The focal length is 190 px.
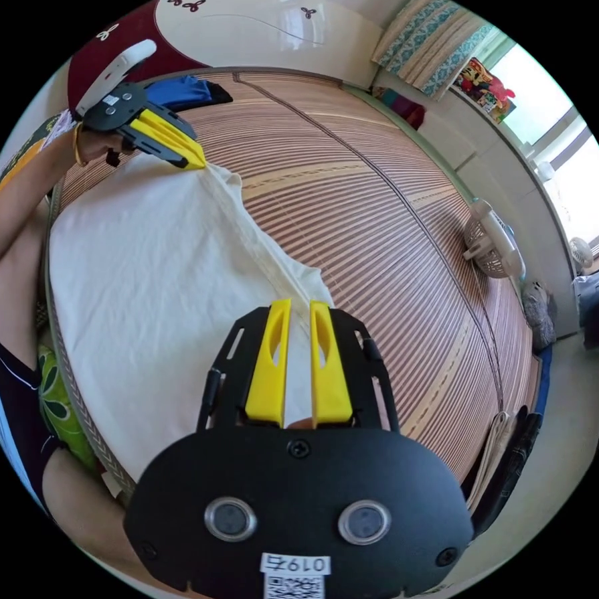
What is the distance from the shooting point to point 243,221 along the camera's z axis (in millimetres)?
293

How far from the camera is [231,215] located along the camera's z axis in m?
0.293

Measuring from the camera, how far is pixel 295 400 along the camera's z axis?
0.261 meters

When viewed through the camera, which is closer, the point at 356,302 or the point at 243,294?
the point at 243,294

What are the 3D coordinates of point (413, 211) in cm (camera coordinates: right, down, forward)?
(38.1, -29.8, 52.4)

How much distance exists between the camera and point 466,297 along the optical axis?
502mm

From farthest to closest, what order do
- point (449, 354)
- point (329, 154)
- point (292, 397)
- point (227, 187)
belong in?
point (329, 154) > point (449, 354) > point (227, 187) > point (292, 397)

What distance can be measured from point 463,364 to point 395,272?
351 mm

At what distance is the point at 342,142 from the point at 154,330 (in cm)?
79.6

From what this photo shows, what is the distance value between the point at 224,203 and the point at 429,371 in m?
0.551

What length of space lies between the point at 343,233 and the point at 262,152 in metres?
0.310

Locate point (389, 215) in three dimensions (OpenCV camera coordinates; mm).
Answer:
(252, -238, 464)

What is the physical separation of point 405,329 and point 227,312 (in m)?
0.356

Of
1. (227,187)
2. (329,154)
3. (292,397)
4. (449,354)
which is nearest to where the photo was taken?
(292,397)

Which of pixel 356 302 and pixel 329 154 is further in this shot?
pixel 329 154

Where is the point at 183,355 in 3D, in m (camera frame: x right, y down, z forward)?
(-0.174, 0.083, 0.243)

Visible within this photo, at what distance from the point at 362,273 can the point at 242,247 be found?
0.238 metres

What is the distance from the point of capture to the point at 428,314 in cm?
40.3

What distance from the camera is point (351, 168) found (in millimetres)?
484

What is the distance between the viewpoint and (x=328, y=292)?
0.314m

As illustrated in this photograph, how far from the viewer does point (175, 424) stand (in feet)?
0.689

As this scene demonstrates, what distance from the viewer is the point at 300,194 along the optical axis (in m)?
0.385

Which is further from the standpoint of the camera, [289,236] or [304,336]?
[289,236]
